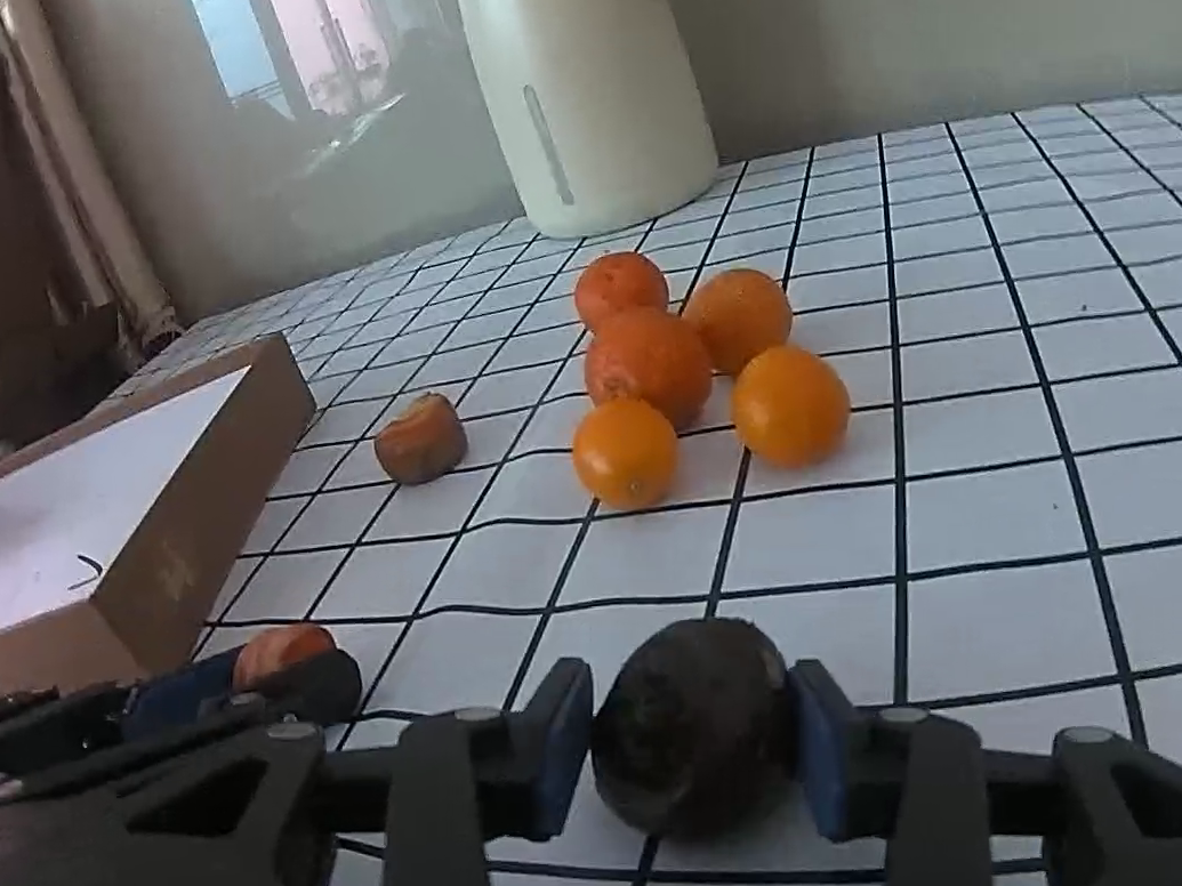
Comparing closeness to the camera, which of these claims is accurate: the brown fruit located at (421, 442) is nearer or the dark fruit located at (694, 731) is nearer? Answer in JSON. -> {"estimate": "the dark fruit is nearer"}
Would a robot be mistaken if it reported that the dark fruit located at (694, 731) appears left of the brown fruit located at (421, 442) in the camera image? Answer in JSON. -> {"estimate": "yes"}
With scissors working down from the picture's top, which of the dark fruit located at (694, 731) or the cream thermos jug located at (593, 97) do they reach first? Answer in JSON. -> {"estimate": "the cream thermos jug"}
If you moved straight from the lens to each object at the same pace, which trip, to the cream thermos jug located at (593, 97) or the brown fruit located at (421, 442), would be slower? Answer in JSON. -> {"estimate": "the cream thermos jug"}
If the dark fruit located at (694, 731) were shoved straight away from the brown fruit located at (421, 442), which way would it slide in the camera's view, left or right? Answer in JSON. -> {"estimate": "right"}
